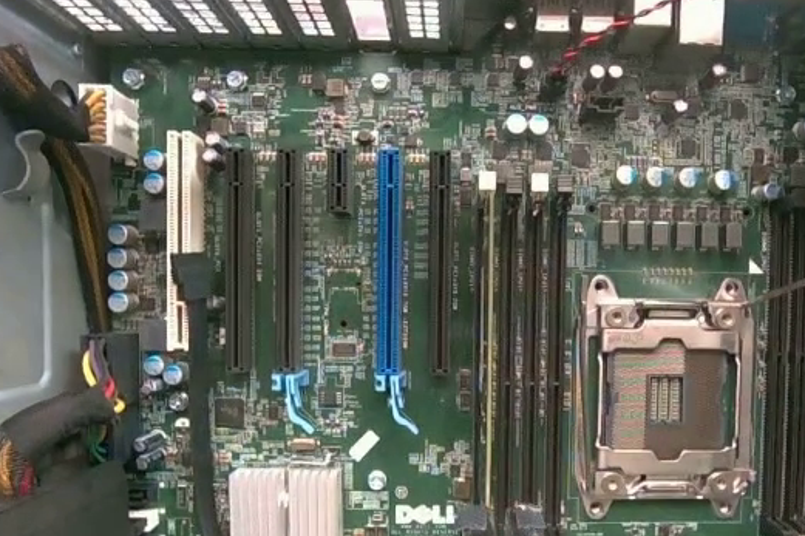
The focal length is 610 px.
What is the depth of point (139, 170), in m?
0.248
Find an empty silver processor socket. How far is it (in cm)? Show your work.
Pixel: (665, 391)
Edges: (663, 497), (666, 299)
Span in pixels = √((666 − 663)² + (497 − 299)²) = 198 px
Physical span ≈ 8.3 cm
Depth = focal length × physical span / span in pixels = 610 × 8.3 / 198 = 25.6 cm
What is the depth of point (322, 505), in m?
0.245
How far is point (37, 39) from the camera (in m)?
0.215
